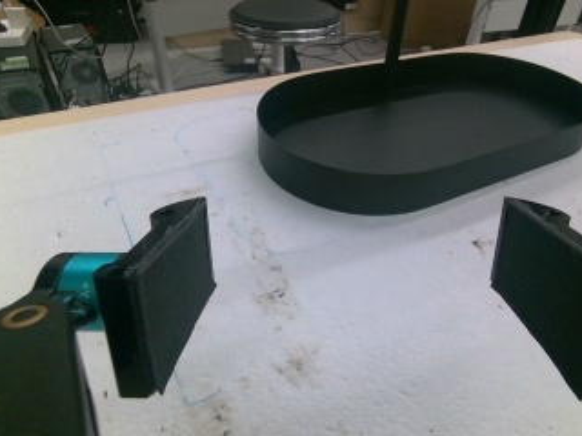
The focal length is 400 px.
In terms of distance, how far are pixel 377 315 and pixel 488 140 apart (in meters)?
0.208

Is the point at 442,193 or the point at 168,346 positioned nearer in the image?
the point at 168,346

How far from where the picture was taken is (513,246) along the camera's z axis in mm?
91

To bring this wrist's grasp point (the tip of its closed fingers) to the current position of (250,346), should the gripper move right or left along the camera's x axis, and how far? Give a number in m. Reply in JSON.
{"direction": "left", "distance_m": 0.035}

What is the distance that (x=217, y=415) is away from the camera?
0.150m

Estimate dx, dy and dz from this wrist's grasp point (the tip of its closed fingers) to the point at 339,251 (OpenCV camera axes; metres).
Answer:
(0.009, 0.011, 0.103)

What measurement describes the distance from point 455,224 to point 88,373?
0.202 m

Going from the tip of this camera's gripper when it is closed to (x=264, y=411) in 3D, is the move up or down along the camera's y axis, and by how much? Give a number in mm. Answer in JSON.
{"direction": "down", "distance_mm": 66}

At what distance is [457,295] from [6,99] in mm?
1359

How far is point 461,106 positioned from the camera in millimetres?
362

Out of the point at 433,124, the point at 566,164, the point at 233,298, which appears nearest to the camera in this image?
the point at 233,298

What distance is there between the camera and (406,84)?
37.4cm

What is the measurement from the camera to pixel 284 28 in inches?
39.79

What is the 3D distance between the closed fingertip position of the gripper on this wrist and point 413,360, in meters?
0.083

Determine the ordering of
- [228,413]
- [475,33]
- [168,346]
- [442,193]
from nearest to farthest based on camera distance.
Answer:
1. [168,346]
2. [228,413]
3. [442,193]
4. [475,33]

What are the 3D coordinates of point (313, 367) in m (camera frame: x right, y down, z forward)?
(0.010, 0.062, 0.164)

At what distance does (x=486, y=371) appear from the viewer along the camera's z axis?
161 millimetres

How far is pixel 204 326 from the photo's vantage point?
18.0cm

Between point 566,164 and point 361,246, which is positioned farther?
point 566,164

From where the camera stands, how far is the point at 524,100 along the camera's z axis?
367 mm

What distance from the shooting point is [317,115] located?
1.101 feet

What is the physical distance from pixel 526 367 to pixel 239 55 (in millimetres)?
2224

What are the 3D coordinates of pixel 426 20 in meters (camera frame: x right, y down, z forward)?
(0.857, -1.247, 2.425)

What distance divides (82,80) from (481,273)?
1527mm

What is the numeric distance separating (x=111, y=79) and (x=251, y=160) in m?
1.817

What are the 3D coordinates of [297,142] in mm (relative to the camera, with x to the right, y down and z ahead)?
(5, -58, 303)

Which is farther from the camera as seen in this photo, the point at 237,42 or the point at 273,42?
the point at 237,42
